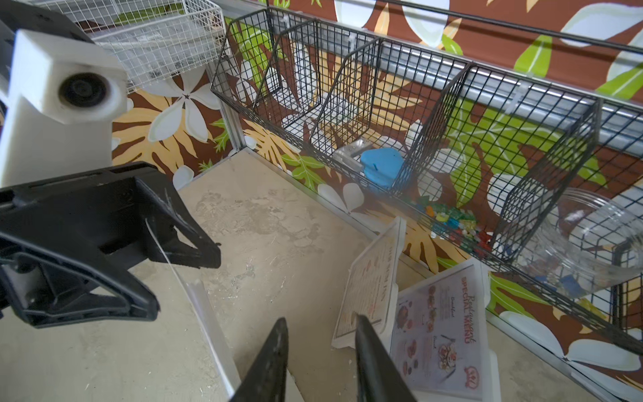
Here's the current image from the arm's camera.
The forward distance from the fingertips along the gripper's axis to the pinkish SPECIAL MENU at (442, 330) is 14.8 cm.
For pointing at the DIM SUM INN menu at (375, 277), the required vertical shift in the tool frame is down.
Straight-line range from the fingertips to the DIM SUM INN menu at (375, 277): 27.1 cm.
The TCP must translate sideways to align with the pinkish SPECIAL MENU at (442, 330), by 17.1 cm to the right.
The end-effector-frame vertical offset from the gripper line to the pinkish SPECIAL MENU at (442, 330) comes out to 20.8 cm down.
